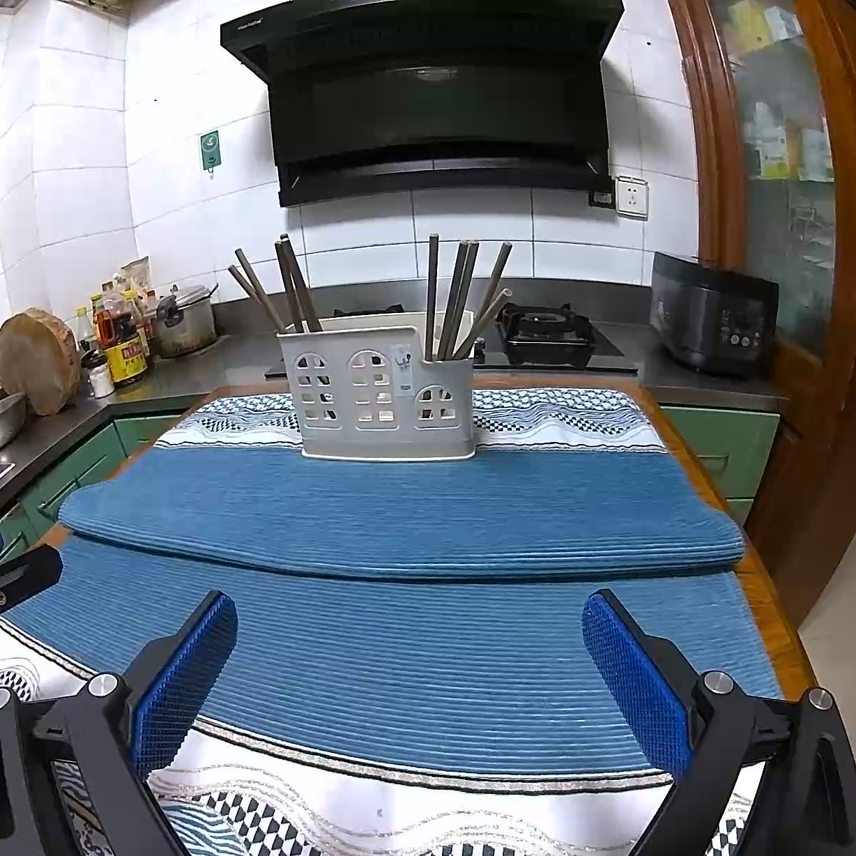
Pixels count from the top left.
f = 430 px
The distance between the lens and the white utensil holder is 0.42 m.
From the camera's viewpoint, the farther of the pot at <185, 328> and the blue cloth at <502, 514> is the pot.
The real width of the white utensil holder is roughly 0.19 m.
Taking depth into account, the blue cloth at <502, 514> and the white utensil holder at <367, 398> are 0.18 m apart.
